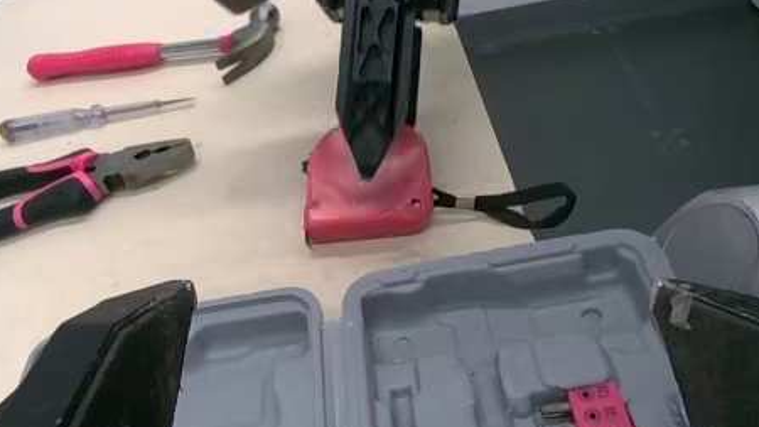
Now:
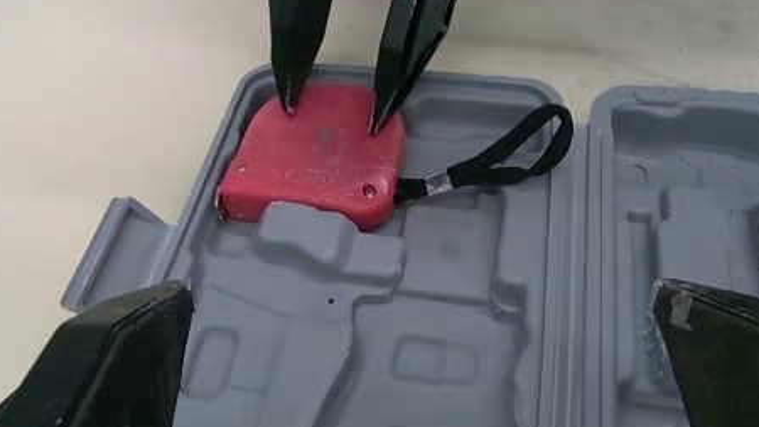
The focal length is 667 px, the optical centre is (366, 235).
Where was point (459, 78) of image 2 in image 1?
[228, 302]
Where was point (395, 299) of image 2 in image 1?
out of view
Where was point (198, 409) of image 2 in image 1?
out of view
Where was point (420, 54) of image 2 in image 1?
hidden
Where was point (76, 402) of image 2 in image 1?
on the gripper
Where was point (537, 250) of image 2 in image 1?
out of view
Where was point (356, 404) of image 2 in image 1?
out of view
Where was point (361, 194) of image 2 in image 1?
out of view
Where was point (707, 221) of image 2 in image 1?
[453, 383]
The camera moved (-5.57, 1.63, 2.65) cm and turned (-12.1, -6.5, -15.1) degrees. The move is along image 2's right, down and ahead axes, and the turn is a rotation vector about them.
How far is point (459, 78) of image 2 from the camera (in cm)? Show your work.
Same point in image 1: (228, 302)
Lens distortion: small
Without the rotation = (228, 302) rotated by (12.1, 6.5, 15.1) degrees = (310, 134)
Shift in x = 310 − 459 = -149 px
Pixels from centre = 310 − 366 = -56 px
Depth = (focal length × move right − pixels from centre × move ahead) / shift = (667 × (-5.57) − (-56) × 2.65) / (-149) = (-3715.19 − (-148.4)) / (-149) = -3566.79 / (-149) = 23.9 cm
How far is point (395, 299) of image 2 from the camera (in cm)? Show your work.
Same point in image 1: out of view, so can't triangulate
Depth ≈ 20.4 cm
